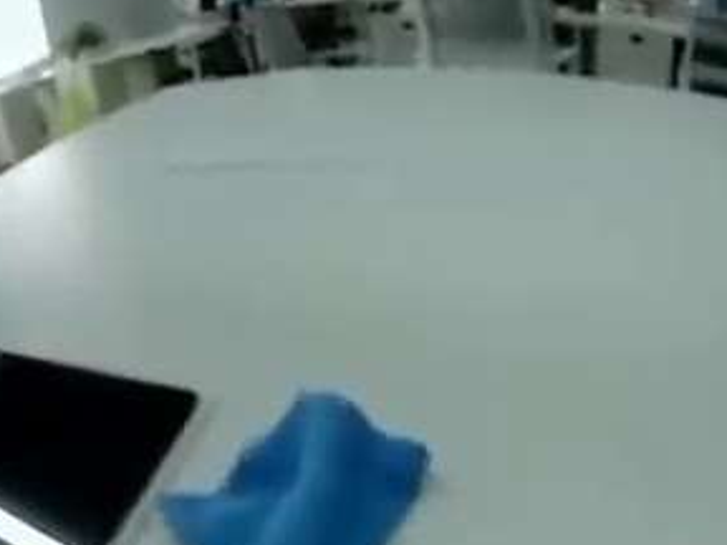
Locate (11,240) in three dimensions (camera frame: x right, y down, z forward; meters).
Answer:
(-0.430, -0.050, 0.554)

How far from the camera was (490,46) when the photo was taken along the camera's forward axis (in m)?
1.760

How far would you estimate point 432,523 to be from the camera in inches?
8.42

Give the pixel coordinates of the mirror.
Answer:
(41,447)

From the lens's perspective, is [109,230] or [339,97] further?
[339,97]

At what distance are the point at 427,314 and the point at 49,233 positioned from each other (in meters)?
0.468

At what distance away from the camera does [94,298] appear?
1.329ft

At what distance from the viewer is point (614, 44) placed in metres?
2.398

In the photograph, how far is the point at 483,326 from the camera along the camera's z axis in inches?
13.01

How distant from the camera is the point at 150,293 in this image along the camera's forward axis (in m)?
0.402

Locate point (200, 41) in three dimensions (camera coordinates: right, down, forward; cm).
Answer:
(-125.9, -187.7, 384.7)

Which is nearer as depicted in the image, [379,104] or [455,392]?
[455,392]

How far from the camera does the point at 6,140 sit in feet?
12.431

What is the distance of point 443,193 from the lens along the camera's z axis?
51.2 centimetres

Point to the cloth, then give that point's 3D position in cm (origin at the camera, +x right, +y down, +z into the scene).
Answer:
(301, 508), at (-2.5, 9.6, 20.1)

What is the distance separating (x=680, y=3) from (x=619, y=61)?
3.095 feet

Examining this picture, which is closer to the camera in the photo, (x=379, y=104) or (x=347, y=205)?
(x=347, y=205)

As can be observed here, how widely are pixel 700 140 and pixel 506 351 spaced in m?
0.584

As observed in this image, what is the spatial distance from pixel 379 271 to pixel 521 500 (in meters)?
0.215
